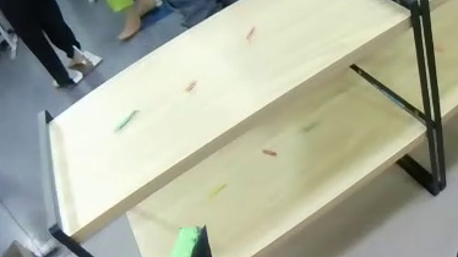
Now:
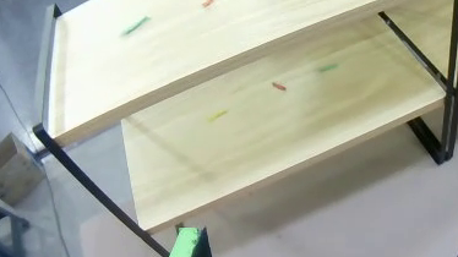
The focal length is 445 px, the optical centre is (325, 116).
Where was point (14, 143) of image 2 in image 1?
[19, 251]
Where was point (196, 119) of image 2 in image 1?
[197, 197]
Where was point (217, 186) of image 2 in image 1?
out of view
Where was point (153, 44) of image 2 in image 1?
[147, 134]
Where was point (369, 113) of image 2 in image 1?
[358, 161]
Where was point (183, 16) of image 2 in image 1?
[169, 103]
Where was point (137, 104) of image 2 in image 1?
[143, 192]
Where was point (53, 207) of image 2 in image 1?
out of view
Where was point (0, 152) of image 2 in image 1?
out of view
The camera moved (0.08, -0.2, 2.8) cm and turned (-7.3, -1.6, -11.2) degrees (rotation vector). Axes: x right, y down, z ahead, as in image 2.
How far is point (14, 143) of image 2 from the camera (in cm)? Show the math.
In image 1: (19, 251)
Lens distortion: too large to triangulate
Estimated depth: about 139.8 cm
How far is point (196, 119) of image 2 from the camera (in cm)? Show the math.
In image 1: (197, 197)
Lens distortion: too large to triangulate
Estimated depth: about 55.9 cm
